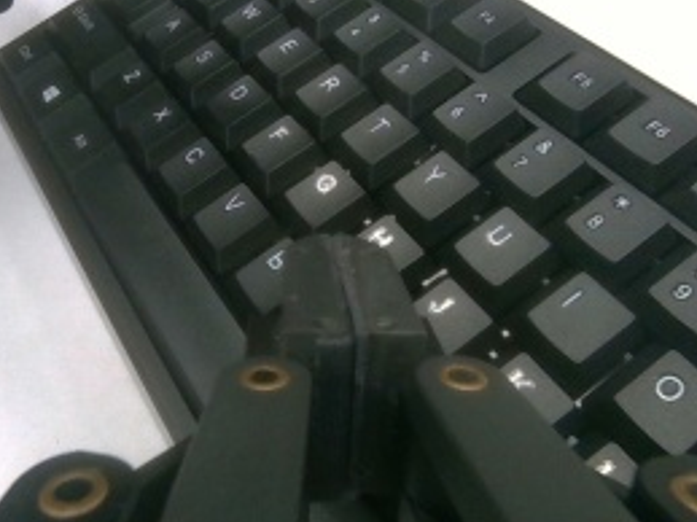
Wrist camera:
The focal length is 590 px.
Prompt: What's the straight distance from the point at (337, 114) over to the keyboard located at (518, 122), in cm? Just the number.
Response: 4.0

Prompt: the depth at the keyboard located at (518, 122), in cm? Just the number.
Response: 13.2

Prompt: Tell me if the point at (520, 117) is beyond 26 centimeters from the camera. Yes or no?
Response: No

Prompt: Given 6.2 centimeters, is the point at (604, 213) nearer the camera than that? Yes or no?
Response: No

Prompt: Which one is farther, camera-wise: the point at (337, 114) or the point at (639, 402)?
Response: point at (337, 114)

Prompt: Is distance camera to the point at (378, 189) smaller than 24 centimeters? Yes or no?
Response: Yes

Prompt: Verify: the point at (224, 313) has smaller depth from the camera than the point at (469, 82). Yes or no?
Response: Yes

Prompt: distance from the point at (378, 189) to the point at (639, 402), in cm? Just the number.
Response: 6.3

